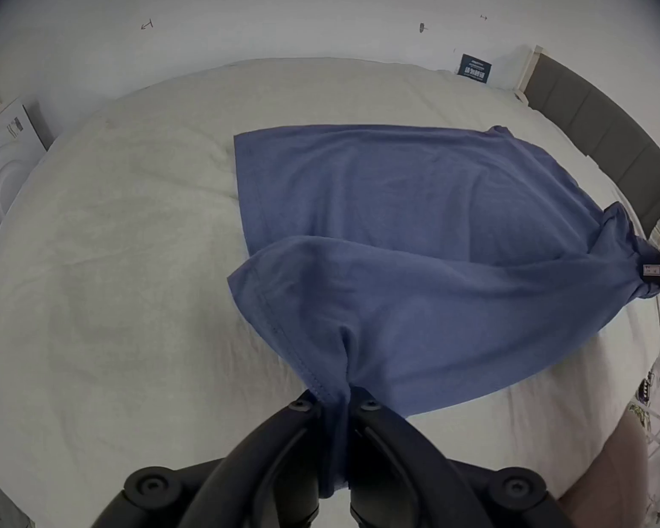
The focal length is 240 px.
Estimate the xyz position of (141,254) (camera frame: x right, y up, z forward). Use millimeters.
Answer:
(-187, 13, 195)

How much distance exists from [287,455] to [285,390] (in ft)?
0.33

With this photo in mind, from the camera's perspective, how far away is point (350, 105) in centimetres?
37.4

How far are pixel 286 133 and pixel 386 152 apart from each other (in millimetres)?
127

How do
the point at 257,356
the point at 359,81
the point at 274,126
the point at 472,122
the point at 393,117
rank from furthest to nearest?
1. the point at 359,81
2. the point at 472,122
3. the point at 393,117
4. the point at 274,126
5. the point at 257,356

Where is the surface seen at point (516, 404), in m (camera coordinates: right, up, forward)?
(0.174, -0.126, 0.155)

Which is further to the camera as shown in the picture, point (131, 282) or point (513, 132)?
point (513, 132)

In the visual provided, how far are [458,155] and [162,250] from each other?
38.3 centimetres

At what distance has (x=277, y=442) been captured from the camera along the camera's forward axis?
0.200ft

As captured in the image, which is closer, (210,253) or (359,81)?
(210,253)

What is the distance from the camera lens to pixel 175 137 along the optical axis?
30.1cm

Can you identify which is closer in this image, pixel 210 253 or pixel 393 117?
pixel 210 253

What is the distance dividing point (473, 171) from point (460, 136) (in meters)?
0.09

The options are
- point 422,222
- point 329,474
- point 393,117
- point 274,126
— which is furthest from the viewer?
point 393,117

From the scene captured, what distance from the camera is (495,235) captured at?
22.8 centimetres

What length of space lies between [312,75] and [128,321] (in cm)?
61.8

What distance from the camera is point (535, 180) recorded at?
302 millimetres

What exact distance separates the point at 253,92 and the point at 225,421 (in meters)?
0.53

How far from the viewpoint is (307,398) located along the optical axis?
0.09 m

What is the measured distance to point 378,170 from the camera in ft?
0.85

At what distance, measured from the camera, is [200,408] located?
0.452 feet

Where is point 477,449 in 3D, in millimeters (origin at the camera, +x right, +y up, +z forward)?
(123, -151, 136)

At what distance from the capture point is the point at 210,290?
7.23 inches
